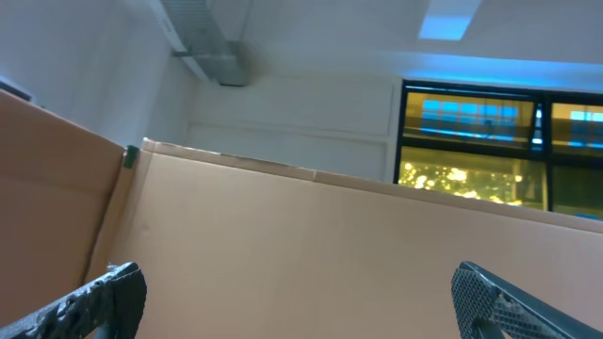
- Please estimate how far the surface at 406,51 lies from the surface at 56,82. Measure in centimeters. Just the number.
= 248
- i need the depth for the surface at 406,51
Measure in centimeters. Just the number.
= 236
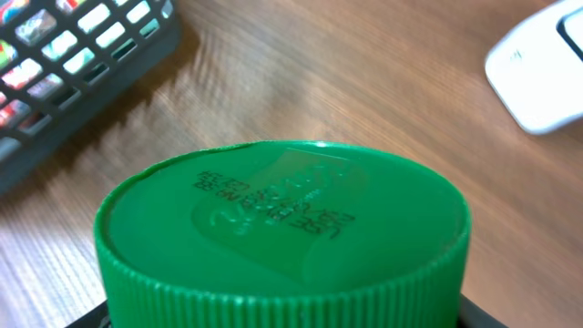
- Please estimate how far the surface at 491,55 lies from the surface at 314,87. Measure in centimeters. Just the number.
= 20
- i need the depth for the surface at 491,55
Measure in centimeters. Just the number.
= 32
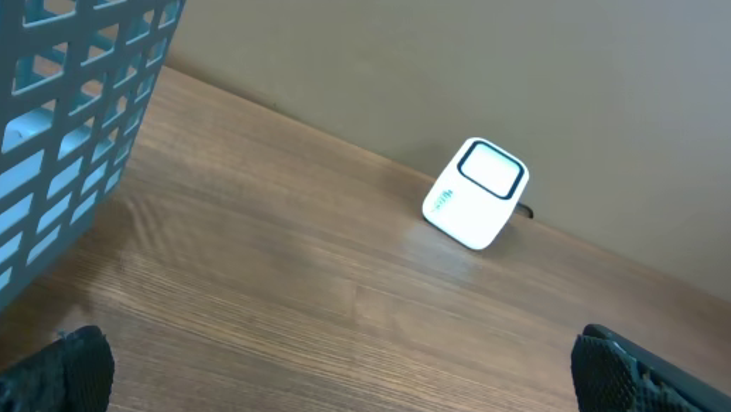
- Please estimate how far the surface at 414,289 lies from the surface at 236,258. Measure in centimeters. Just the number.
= 17
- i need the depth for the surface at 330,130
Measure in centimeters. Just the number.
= 63
